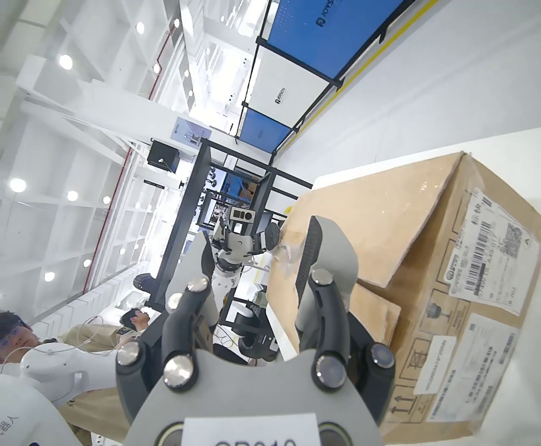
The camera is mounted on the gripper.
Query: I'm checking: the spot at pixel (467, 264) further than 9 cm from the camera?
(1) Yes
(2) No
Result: 1
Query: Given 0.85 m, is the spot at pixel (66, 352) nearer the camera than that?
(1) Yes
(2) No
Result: 1
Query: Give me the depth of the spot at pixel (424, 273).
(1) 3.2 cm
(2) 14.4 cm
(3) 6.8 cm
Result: 2
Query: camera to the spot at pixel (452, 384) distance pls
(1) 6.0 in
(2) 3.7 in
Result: 1
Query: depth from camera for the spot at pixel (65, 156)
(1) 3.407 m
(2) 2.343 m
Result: 1
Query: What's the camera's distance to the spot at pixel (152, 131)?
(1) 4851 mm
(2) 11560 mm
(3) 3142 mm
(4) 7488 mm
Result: 3
